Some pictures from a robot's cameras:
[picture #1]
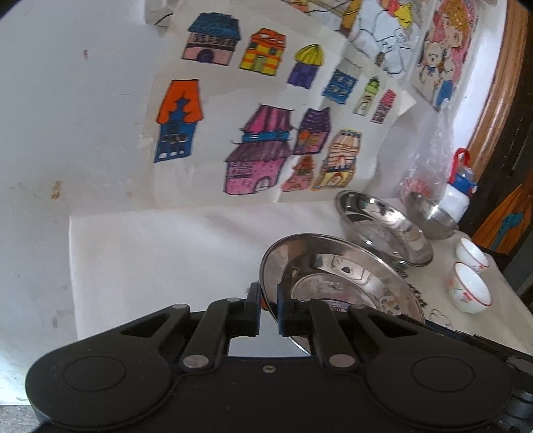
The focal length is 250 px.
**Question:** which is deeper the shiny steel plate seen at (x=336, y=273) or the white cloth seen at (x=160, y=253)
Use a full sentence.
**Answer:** Ranking the shiny steel plate seen at (x=336, y=273) and the white cloth seen at (x=160, y=253) by depth, the farther comes out as the shiny steel plate.

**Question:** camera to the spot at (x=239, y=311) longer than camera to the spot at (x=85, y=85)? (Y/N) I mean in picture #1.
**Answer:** N

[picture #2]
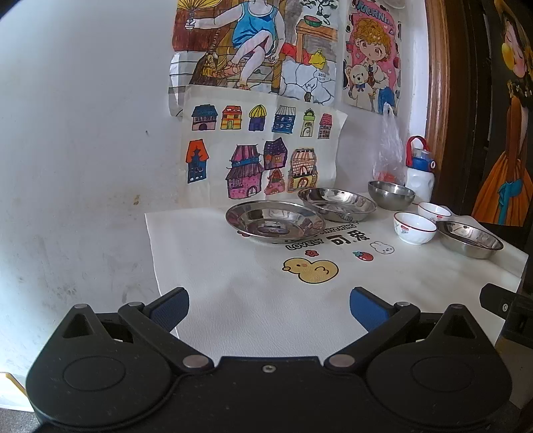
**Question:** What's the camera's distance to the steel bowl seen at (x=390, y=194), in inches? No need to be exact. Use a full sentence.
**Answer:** The distance between the lens and the steel bowl seen at (x=390, y=194) is 21 inches.

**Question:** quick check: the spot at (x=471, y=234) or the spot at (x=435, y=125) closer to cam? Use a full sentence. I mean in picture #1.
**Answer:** Between the spot at (x=471, y=234) and the spot at (x=435, y=125), the one more in the foreground is the spot at (x=435, y=125).

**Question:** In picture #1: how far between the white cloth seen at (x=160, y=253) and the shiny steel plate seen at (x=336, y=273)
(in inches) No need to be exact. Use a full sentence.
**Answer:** distance from the white cloth seen at (x=160, y=253) to the shiny steel plate seen at (x=336, y=273) is roughly 6 inches

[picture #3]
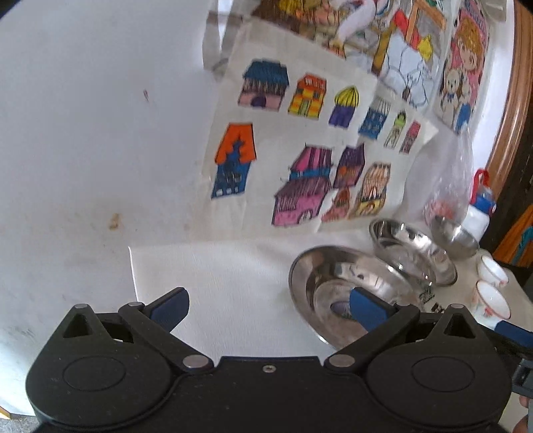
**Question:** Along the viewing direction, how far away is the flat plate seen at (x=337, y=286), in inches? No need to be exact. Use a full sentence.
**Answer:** The camera is separated from the flat plate seen at (x=337, y=286) by 10 inches.

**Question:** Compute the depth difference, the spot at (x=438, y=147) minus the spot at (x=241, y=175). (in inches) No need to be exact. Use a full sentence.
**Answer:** Relative to the spot at (x=241, y=175), the spot at (x=438, y=147) is further back by 7 inches.

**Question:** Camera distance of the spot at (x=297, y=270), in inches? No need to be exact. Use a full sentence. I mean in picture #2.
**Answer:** From the look of it, the spot at (x=297, y=270) is 12 inches from the camera.

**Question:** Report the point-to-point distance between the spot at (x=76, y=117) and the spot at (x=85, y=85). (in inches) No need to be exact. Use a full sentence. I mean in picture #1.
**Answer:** The 3D distance between the spot at (x=76, y=117) and the spot at (x=85, y=85) comes to 1 inch.

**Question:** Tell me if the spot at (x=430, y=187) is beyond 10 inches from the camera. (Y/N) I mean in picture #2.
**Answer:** Y

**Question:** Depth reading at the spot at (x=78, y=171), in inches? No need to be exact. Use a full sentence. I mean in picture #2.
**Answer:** Seen from the camera, the spot at (x=78, y=171) lies at a depth of 13 inches.

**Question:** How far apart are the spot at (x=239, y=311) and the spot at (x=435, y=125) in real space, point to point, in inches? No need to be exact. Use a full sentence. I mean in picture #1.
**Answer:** The spot at (x=239, y=311) and the spot at (x=435, y=125) are 22 inches apart.

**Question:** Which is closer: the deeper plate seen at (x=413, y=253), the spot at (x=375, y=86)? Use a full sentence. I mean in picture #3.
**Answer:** Looking at the deeper plate seen at (x=413, y=253) and the spot at (x=375, y=86), the camera sits closer to the spot at (x=375, y=86).

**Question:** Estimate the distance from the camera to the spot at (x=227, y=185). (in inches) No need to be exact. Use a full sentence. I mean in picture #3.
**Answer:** The spot at (x=227, y=185) has a depth from the camera of 10 inches.

